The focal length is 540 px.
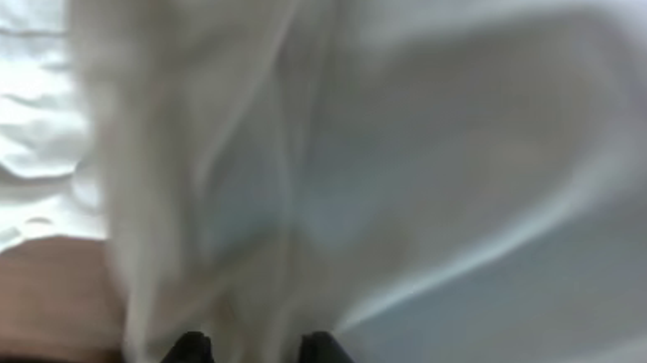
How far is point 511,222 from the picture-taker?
19.9 centimetres

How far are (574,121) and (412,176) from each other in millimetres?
51

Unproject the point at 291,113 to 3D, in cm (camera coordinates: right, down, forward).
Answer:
(-0.9, -1.9, 15.2)

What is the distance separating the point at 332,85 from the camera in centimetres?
15.1

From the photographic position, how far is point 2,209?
177mm

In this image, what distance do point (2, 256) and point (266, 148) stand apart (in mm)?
136

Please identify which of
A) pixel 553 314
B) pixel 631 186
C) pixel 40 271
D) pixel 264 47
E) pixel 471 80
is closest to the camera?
pixel 264 47

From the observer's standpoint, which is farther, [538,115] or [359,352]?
[359,352]

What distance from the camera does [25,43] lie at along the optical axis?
127 millimetres

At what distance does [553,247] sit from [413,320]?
5.9 centimetres

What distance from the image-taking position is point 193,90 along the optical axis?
0.459 ft

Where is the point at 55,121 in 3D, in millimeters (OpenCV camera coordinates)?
(-79, -18, 151)

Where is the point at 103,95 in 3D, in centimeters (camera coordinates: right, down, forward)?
(-6.0, -2.4, 14.0)

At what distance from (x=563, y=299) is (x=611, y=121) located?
9.5 centimetres

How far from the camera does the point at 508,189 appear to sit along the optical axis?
0.189m

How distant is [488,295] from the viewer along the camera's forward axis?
0.225 m

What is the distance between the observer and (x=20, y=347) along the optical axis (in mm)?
280

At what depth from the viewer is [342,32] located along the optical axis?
5.45 inches

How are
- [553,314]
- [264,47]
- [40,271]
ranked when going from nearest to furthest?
[264,47] < [40,271] < [553,314]

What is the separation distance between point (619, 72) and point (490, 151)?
0.041m

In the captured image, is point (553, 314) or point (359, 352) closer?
point (359, 352)

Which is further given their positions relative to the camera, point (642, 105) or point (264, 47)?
point (642, 105)

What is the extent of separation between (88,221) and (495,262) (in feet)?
0.499
